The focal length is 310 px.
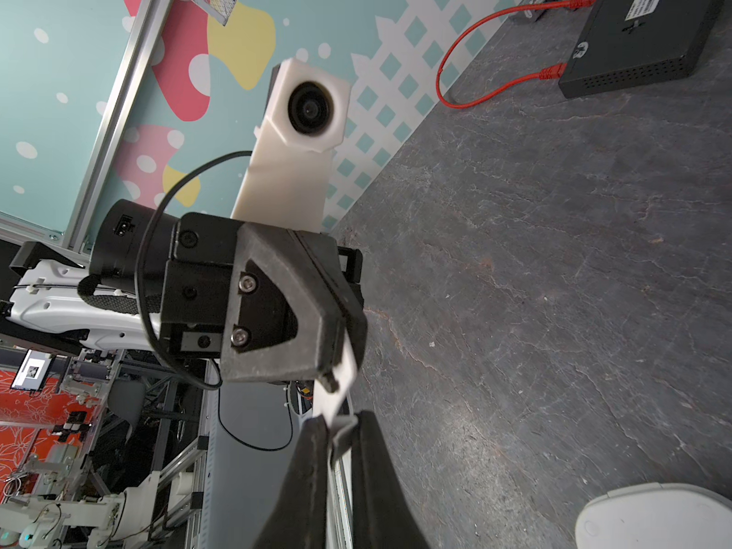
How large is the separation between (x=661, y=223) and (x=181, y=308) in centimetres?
36.0

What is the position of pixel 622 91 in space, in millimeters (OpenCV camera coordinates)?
(258, -173, 332)

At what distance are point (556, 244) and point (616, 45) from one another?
0.637 ft

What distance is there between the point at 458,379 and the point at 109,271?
33.1 cm

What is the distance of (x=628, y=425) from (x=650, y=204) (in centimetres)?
17.1

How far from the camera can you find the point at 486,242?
38.5cm

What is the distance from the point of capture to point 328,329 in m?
0.082

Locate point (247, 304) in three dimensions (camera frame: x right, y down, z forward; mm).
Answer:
(-51, 12, 127)

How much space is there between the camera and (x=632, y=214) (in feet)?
0.959

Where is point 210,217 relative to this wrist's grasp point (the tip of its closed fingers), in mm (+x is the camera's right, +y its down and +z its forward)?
(-61, -72, 34)

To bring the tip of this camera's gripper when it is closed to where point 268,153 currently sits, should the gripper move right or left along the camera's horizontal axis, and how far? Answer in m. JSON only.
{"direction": "left", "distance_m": 0.039}

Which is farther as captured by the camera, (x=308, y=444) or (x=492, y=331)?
(x=492, y=331)

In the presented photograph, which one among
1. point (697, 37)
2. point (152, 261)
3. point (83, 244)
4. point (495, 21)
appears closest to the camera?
point (152, 261)

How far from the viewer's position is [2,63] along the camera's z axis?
1.242 ft

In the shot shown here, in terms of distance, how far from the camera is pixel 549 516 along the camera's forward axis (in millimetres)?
265

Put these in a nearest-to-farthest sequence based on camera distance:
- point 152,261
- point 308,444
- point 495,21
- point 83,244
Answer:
point 308,444 → point 152,261 → point 495,21 → point 83,244

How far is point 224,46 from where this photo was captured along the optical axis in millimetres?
443

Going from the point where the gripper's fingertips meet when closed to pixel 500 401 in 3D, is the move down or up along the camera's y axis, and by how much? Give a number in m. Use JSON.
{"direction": "down", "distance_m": 0.067}

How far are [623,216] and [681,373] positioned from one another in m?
0.127

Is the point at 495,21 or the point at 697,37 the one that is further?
the point at 495,21

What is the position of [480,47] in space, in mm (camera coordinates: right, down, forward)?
(189, -354, 523)

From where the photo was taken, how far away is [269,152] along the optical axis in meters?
0.144

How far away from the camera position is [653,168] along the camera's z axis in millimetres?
293

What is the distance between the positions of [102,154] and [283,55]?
34.0 centimetres

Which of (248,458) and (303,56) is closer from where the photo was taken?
(303,56)

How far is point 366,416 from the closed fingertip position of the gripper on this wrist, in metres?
0.012

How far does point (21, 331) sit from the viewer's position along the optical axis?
272 millimetres
